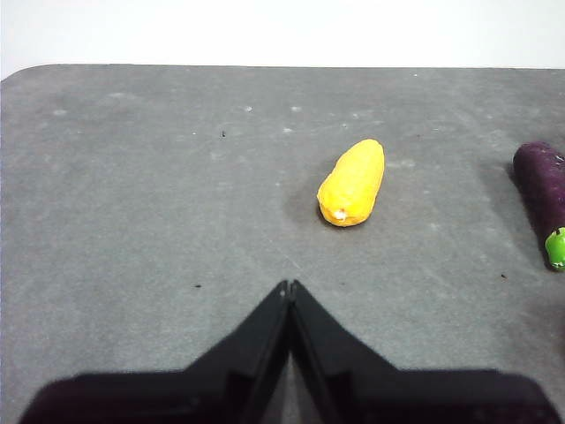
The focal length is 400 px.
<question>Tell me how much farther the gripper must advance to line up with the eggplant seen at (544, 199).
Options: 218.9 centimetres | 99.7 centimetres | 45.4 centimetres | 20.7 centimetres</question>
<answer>20.7 centimetres</answer>
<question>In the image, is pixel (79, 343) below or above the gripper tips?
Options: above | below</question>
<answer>below</answer>
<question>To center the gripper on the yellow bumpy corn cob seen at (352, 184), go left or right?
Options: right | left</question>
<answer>right</answer>
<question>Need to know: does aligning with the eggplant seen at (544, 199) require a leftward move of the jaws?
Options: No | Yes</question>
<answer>No</answer>
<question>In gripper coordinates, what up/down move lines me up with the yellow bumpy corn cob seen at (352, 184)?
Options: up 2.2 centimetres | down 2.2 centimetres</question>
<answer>down 2.2 centimetres</answer>
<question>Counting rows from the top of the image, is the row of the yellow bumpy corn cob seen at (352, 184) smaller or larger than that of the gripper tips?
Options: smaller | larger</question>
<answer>smaller</answer>
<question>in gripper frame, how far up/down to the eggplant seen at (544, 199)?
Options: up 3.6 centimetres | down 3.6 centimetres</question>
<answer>down 3.6 centimetres</answer>
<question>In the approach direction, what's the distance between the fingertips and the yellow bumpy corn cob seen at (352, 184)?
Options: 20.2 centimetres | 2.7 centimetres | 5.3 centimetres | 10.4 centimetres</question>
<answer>20.2 centimetres</answer>
